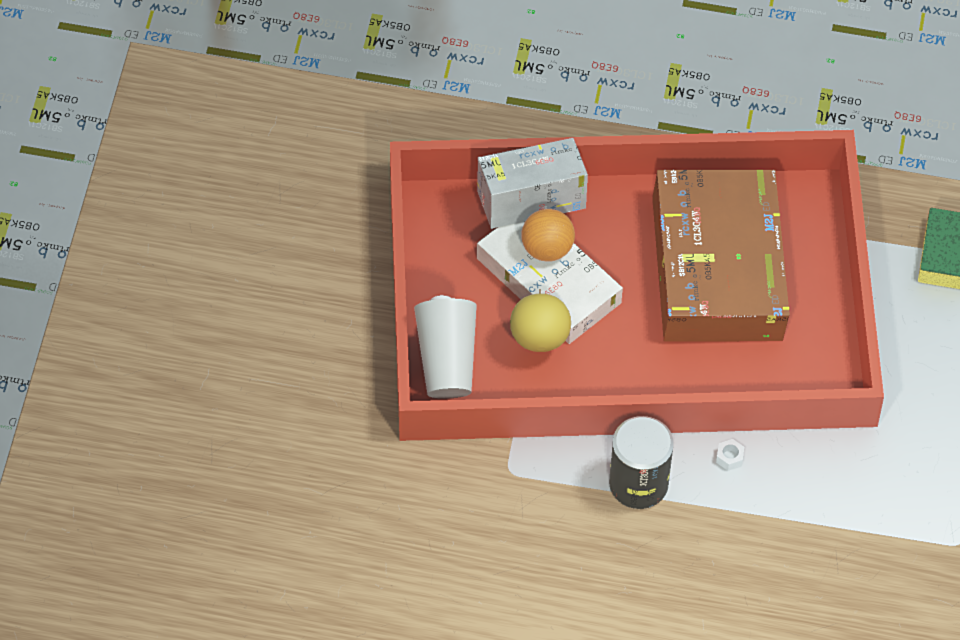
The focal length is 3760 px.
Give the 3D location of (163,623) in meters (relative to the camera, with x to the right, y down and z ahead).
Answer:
(-0.384, 0.368, 4.555)

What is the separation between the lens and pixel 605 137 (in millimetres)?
4845

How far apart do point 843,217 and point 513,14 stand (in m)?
1.323

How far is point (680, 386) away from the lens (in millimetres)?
4736

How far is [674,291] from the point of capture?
472.7 cm

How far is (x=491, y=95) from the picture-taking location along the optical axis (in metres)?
5.991

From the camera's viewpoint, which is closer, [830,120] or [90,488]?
[90,488]

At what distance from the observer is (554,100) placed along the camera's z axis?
19.646 feet

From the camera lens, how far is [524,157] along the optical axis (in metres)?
4.787

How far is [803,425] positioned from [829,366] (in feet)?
0.321

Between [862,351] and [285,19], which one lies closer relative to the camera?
[862,351]

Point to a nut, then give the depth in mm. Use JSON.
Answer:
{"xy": [733, 448], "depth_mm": 4685}

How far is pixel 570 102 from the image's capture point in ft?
19.641

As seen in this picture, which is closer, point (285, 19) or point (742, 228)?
point (742, 228)

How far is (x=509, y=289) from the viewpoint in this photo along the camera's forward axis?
4.807 m

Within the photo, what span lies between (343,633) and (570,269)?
1.877 feet

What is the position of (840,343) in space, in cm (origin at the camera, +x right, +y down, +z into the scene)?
(45.8, 3.0, 477.3)

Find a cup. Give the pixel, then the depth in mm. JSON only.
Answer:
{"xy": [447, 345], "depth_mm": 4639}

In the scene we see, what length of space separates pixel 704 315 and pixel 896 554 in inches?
15.15
